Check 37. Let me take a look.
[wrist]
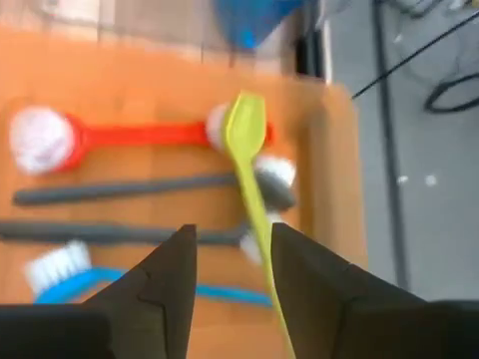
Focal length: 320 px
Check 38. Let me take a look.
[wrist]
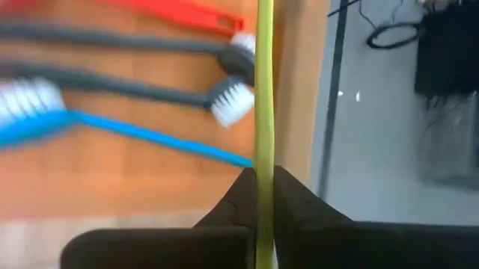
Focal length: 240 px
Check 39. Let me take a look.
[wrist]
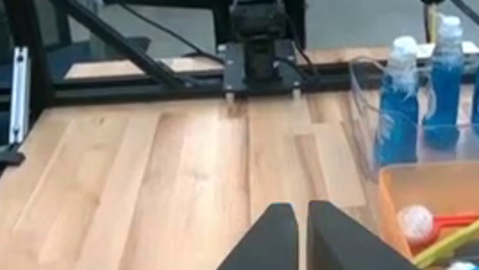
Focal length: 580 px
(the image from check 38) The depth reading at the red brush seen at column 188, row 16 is 20 cm.
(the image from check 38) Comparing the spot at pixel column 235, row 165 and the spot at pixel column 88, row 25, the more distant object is the spot at pixel column 235, row 165.
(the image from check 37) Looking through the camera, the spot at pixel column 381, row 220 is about 141 cm away.
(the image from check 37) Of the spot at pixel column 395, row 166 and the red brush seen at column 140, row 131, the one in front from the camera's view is the red brush seen at column 140, row 131.
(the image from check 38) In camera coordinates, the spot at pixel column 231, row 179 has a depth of 24 cm.
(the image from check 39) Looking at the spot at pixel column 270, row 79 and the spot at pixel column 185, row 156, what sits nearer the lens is the spot at pixel column 185, row 156.
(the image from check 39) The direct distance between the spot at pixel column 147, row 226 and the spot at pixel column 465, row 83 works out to 57 cm.
